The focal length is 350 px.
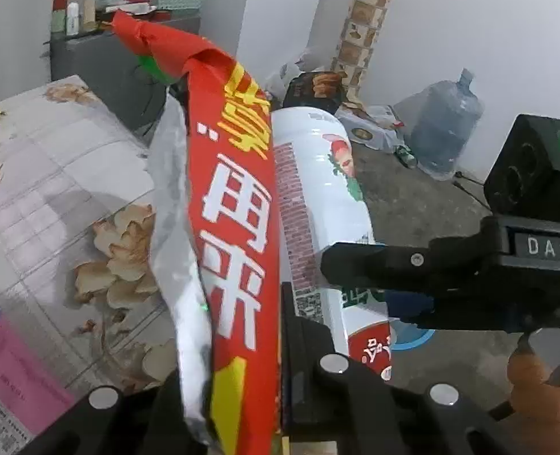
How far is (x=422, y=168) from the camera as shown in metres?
1.466

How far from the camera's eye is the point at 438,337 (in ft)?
2.837

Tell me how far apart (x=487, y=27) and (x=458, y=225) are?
0.909 meters

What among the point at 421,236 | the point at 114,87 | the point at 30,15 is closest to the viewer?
the point at 30,15

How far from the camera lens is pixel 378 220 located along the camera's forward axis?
1.141 metres

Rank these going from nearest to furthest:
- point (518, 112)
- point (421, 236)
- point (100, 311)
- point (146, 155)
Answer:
point (100, 311), point (146, 155), point (421, 236), point (518, 112)

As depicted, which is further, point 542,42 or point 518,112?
point 518,112

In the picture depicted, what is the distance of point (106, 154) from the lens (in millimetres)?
345

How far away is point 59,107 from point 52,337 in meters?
0.343

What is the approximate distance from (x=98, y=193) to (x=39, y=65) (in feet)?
2.927

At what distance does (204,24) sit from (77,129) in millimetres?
1121

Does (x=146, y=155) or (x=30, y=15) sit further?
(x=30, y=15)

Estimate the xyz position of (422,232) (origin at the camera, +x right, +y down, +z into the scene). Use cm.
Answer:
(49.6, 2.1, 115.5)

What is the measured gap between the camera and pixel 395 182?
133.5 cm

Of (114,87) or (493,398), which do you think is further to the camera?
(114,87)

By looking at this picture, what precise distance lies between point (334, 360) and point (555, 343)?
0.412 ft

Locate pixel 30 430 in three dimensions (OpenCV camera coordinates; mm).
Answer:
(-142, 120, 140)

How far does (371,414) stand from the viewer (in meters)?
0.065

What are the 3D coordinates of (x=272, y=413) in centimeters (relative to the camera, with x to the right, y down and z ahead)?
(-0.2, 4.4, 7.5)

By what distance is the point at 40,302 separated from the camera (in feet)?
0.705

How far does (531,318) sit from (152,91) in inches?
50.79

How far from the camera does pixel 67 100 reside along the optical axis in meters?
0.413

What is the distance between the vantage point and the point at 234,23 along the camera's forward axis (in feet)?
3.940
